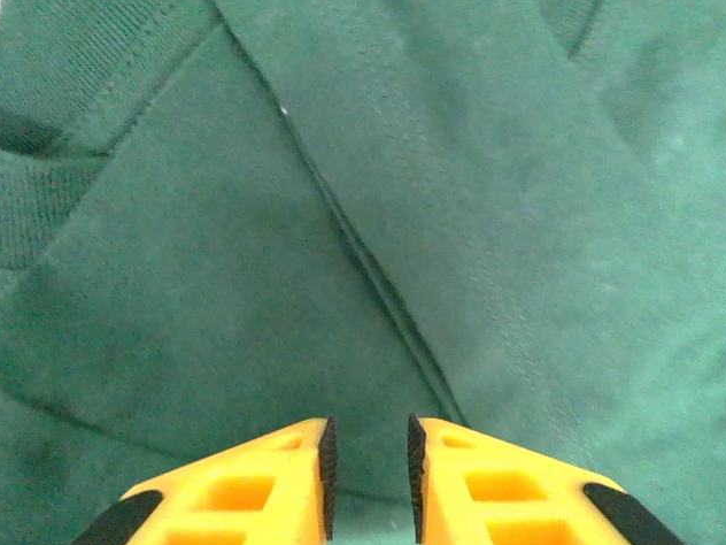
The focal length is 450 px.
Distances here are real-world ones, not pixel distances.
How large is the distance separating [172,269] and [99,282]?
0.015m

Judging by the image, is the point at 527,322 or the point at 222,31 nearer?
the point at 222,31

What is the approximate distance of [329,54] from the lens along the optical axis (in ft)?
0.323

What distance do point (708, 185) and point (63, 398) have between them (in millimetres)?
169

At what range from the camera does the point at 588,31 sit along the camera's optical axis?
11.1 centimetres

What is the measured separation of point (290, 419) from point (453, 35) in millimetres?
100

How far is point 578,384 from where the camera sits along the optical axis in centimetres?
12.1

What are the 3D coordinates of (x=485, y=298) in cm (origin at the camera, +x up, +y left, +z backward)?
(-0.7, -3.1, -11.5)

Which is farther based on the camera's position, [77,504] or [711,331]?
[711,331]

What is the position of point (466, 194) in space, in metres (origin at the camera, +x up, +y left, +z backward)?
(0.019, -0.026, -0.111)

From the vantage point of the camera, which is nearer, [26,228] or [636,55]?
[26,228]

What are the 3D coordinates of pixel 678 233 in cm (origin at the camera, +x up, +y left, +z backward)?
(1.0, -8.5, -12.1)

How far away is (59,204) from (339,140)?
2.39 inches

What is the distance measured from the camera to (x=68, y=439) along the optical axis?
102 mm

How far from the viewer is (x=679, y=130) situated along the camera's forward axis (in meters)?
0.117

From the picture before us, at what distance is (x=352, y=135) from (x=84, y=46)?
0.058 metres

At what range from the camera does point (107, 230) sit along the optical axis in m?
0.097

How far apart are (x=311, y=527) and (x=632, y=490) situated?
10.5 cm

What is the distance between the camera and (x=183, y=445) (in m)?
0.105

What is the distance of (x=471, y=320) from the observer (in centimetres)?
11.4

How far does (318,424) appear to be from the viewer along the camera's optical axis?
3.39 inches
